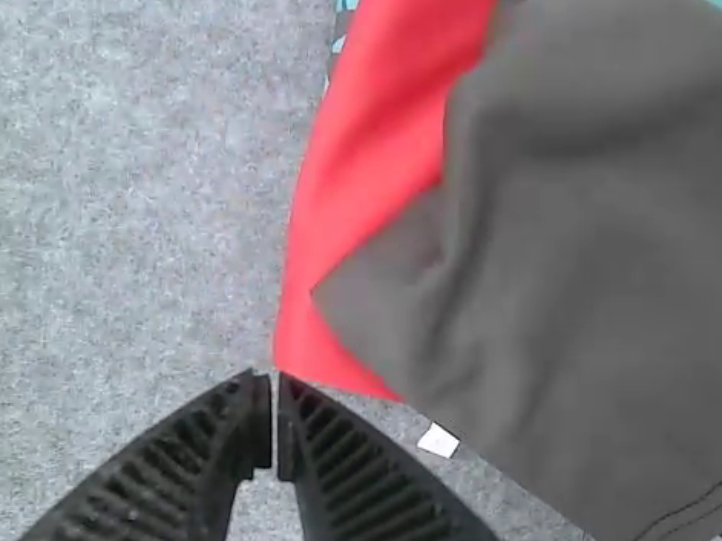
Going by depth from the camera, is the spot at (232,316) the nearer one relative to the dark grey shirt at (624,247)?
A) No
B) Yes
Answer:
A
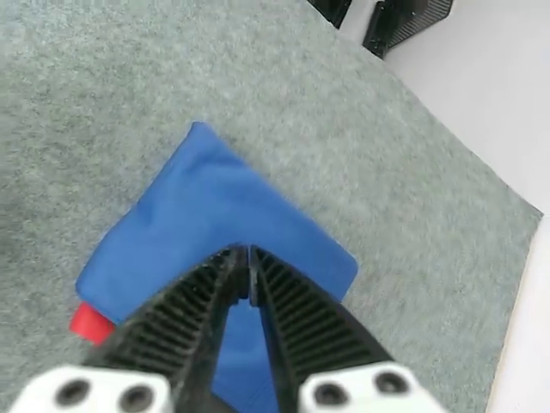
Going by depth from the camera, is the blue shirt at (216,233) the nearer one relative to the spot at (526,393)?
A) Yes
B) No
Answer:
A
